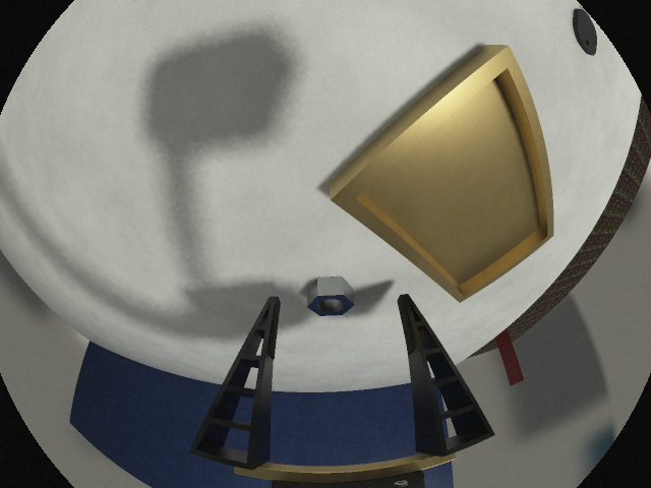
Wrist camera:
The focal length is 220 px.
The distance between the lens and pixel [202, 202] is 9 cm.
As the crow flies, the tray at [458, 177] to the nut at [328, 292] is 9 cm.
Between the nut at [328, 292] and the tray at [458, 177], the more distant from the lens is the nut.
The camera sees pixel [567, 250] at a depth of 13 cm.
